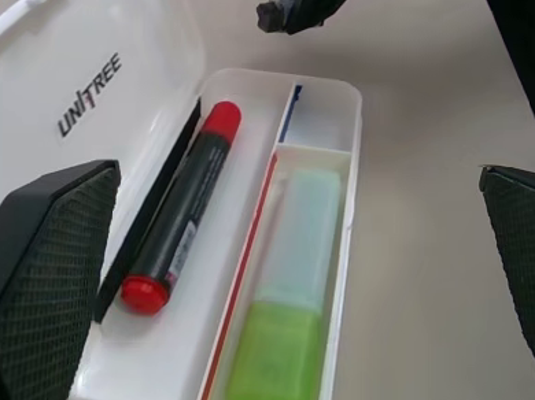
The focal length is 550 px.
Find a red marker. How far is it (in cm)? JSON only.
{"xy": [146, 289], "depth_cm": 19.5}
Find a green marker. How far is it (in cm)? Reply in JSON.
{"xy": [280, 354], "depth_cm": 18.3}
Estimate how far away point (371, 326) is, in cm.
19.4
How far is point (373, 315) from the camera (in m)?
0.20
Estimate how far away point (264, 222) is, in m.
0.23
